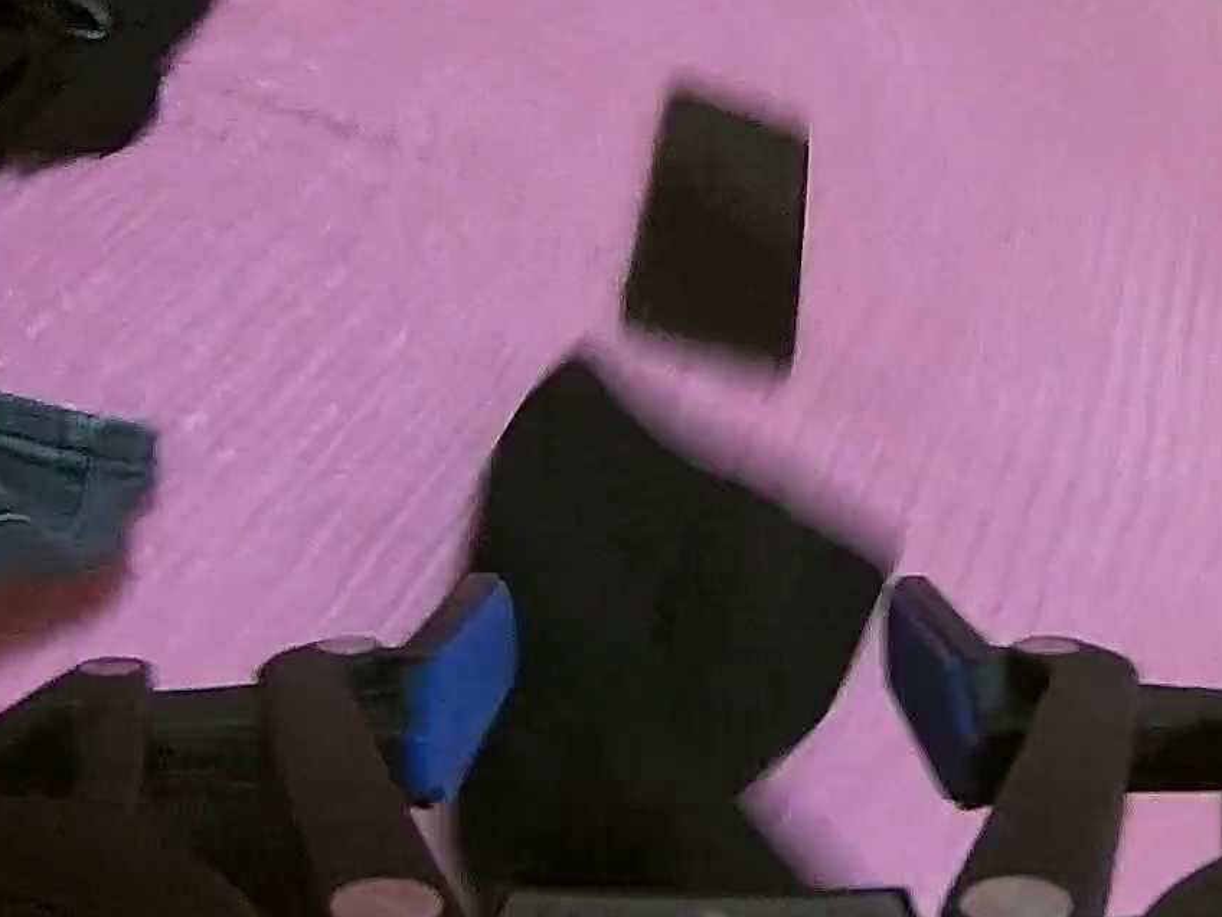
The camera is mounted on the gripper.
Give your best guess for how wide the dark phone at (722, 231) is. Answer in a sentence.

The dark phone at (722, 231) is roughly 7.4 cm across.

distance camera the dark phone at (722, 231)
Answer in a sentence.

From where the picture was taken, the dark phone at (722, 231) is about 46.5 cm away.

